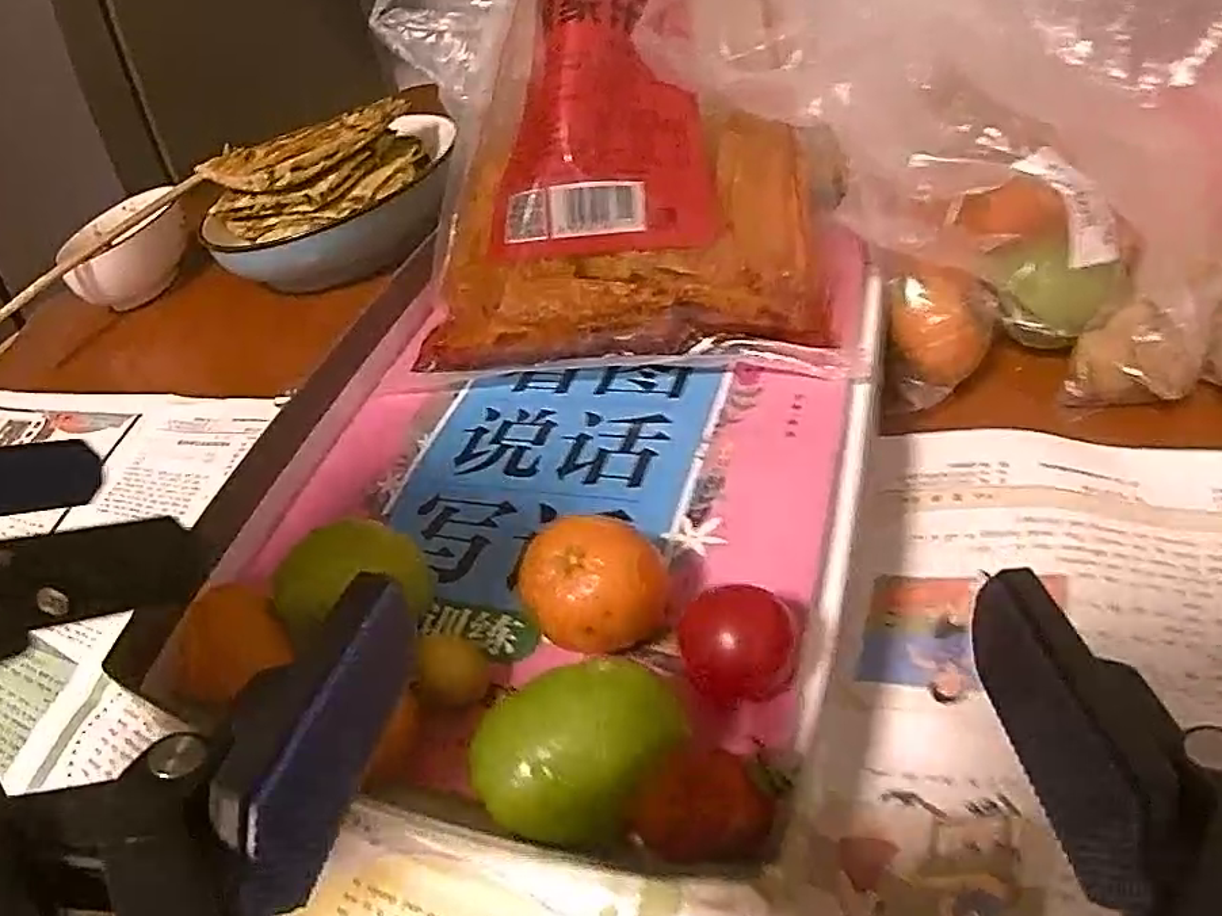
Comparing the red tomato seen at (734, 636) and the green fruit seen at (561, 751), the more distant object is the red tomato.
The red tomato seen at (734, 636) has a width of 31 millimetres.
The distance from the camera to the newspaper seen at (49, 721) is 232 millimetres.
